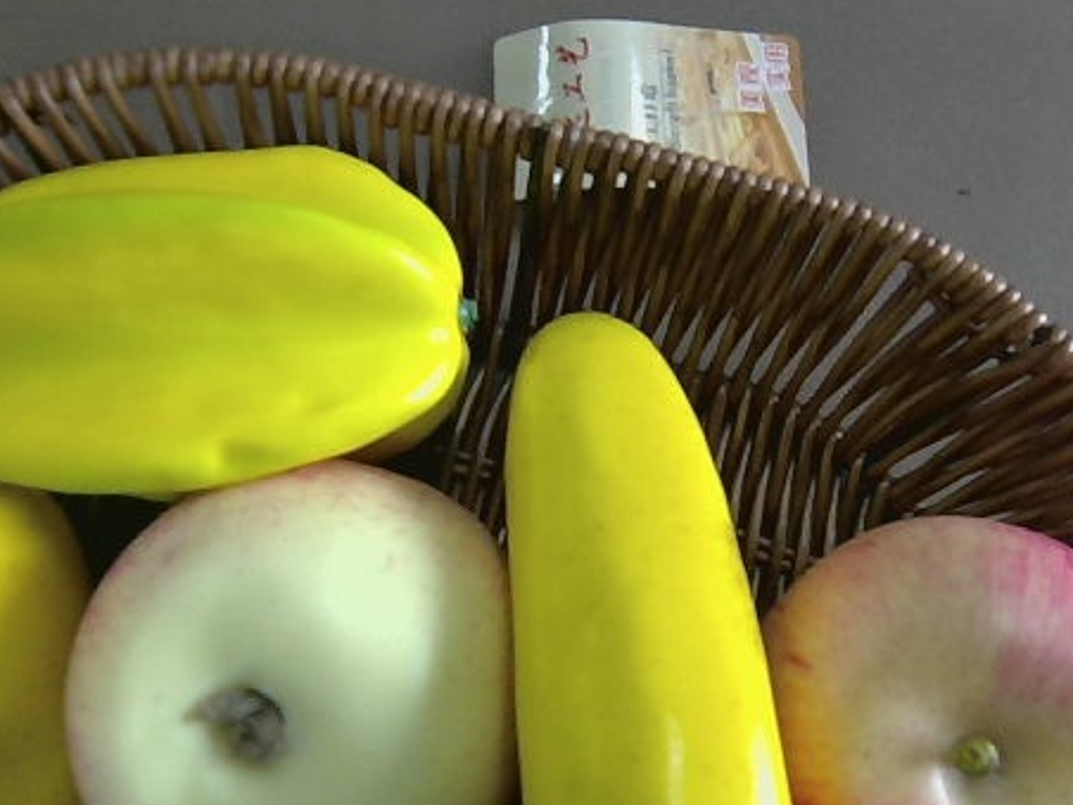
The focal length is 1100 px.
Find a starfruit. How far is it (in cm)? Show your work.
Position in the image: (205, 319)
Endpoints: (156, 158), (183, 492)
Size in the image = √((183 - 156)² + (492 - 158)²) = 335 px
Actual size ≈ 5.9 cm
Distance = focal length · actual size / size in the image = 1100 · 5.9 / 335 = 19.4 cm
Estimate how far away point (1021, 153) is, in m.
0.262
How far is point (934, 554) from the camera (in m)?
0.181
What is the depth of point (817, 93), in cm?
26.0
